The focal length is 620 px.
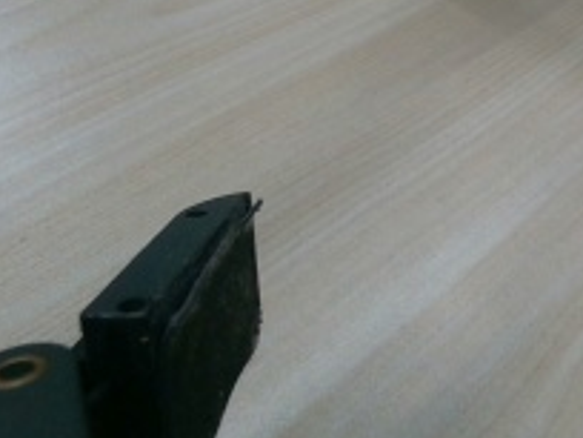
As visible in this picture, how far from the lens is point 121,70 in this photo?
19.4 cm

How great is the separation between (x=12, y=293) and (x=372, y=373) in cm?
8.1

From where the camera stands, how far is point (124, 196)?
0.542 feet

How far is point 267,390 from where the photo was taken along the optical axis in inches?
5.22

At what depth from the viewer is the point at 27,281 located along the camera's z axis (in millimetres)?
152

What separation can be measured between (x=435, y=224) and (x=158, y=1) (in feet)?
0.41

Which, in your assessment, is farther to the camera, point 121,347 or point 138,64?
point 138,64

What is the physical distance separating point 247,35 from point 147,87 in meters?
0.04

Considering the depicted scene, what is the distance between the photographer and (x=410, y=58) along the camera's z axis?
192mm

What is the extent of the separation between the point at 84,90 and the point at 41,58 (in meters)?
0.02

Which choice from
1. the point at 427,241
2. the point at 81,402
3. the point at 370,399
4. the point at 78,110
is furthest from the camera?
the point at 78,110

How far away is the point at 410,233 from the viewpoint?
0.503 feet

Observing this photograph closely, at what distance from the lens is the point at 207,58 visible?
0.20m

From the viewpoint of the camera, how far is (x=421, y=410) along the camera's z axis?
0.13 m

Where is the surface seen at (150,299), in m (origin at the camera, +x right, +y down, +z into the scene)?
(-0.015, 0.008, 0.071)

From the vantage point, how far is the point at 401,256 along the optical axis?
5.89 inches

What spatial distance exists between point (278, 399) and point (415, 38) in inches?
4.89

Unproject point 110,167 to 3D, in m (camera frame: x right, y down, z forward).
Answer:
(-0.045, -0.014, 0.171)

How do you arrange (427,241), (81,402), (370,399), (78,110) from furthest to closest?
(78,110), (427,241), (370,399), (81,402)

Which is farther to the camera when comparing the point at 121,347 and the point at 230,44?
the point at 230,44

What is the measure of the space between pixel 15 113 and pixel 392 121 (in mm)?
103

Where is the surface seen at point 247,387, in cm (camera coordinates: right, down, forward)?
(-0.8, 3.4, 13.3)
